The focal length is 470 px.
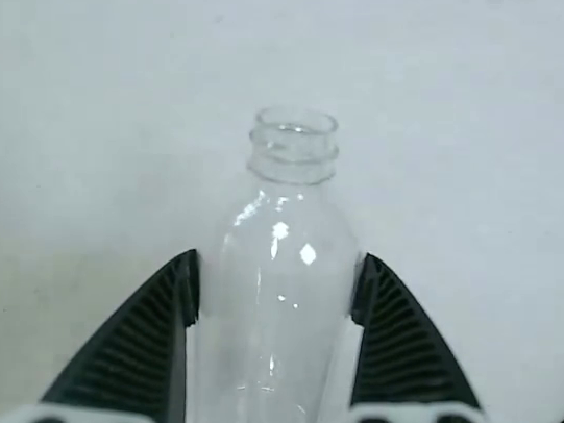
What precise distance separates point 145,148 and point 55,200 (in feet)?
0.144

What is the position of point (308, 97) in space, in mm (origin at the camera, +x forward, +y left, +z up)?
(200, -11, 48)

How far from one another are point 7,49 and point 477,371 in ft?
0.806

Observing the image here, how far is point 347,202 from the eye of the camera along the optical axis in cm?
20.4

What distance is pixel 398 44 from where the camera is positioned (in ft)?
0.655

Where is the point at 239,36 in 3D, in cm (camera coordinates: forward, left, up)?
(19.7, 1.8, 7.2)

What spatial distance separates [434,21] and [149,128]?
0.418 feet

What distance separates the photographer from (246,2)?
197mm

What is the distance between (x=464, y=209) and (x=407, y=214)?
0.025 metres

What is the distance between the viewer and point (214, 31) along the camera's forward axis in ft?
0.646

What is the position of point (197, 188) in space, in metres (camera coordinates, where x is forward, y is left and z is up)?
(0.200, 0.036, 0.010)

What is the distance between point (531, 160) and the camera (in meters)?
0.207

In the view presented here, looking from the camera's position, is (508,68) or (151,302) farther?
(508,68)

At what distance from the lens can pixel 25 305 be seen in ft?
0.658

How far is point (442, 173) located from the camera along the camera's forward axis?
0.205m

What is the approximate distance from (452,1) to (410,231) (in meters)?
0.098

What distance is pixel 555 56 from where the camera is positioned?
204 millimetres

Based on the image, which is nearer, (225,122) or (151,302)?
(151,302)

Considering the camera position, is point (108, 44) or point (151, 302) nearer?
point (151, 302)

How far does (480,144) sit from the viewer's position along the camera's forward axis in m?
0.205

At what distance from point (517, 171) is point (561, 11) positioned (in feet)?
0.228
